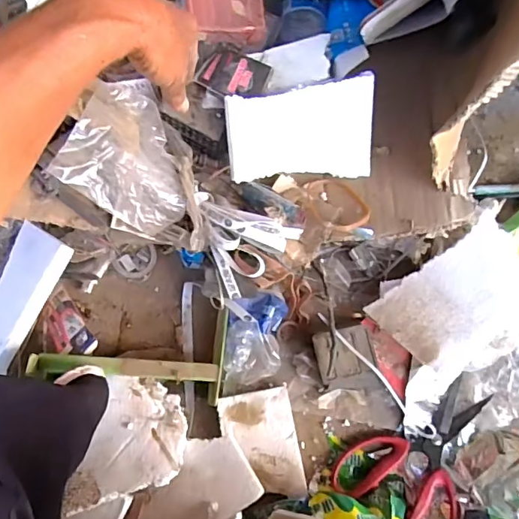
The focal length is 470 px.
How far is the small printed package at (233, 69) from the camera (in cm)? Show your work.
Endpoints: (200, 66), (263, 90)
True size ≈ 7.6 cm
Apparent size = √((263 - 200)² + (90 - 66)²) = 67 px
Distance from the camera = focal length × true size / apparent size = 470 × 7.6 / 67 = 53.3 cm
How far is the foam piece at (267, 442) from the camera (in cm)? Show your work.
Endpoints: (269, 388), (291, 497)
True size ≈ 13.0 cm
Apparent size = √((291 - 269)² + (497 - 388)²) = 111 px
Distance from the camera = focal length × true size / apparent size = 470 × 13.0 / 111 = 55.0 cm
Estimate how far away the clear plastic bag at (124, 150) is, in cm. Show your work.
Endpoints: (70, 131), (185, 212)
True size ≈ 15.2 cm
Apparent size = √((185 - 70)² + (212 - 131)²) = 141 px
Distance from the camera = focal length × true size / apparent size = 470 × 15.2 / 141 = 50.7 cm
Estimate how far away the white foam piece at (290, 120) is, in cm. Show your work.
Endpoints: (225, 125), (372, 125)
True size ≈ 17.0 cm
Apparent size = 372 - 225 = 147 px
Distance from the camera = focal length × true size / apparent size = 470 × 17.0 / 147 = 54.4 cm
